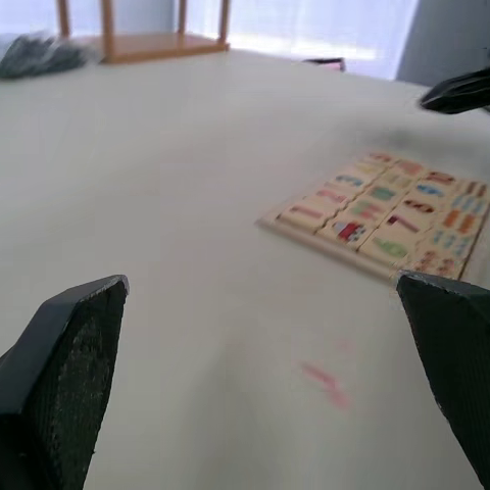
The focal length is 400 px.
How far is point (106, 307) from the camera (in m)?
0.086
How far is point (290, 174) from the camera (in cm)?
34.0
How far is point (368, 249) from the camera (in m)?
0.247
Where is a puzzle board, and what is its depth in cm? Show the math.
Position in the image: (387, 214)
Edges: (305, 190), (487, 246)
Apparent size = √((487 - 305)² + (246 - 190)²) = 190 px
Physical size ≈ 13.0 cm
Distance from the camera = focal length · physical size / apparent size = 400 · 13.0 / 190 = 27.4 cm
